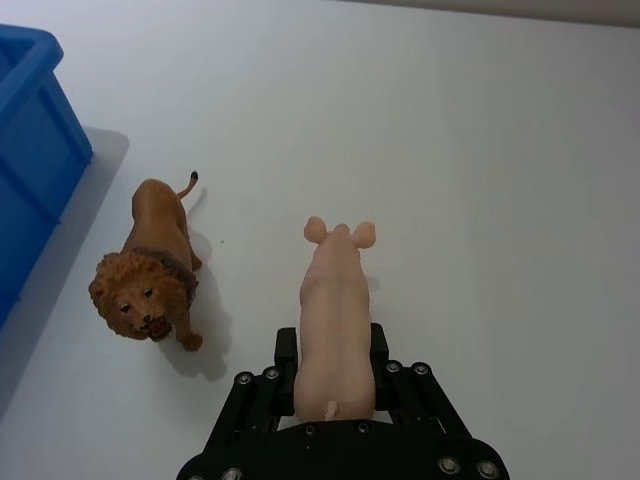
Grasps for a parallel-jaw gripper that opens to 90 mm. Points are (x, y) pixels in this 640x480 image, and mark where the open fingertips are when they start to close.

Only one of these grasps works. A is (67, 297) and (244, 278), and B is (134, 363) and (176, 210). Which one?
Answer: A

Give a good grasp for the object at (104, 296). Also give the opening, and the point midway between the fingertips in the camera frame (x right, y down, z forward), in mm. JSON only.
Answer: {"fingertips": [[71, 273], [244, 282]], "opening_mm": 71, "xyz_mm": [-66, 15, 162]}

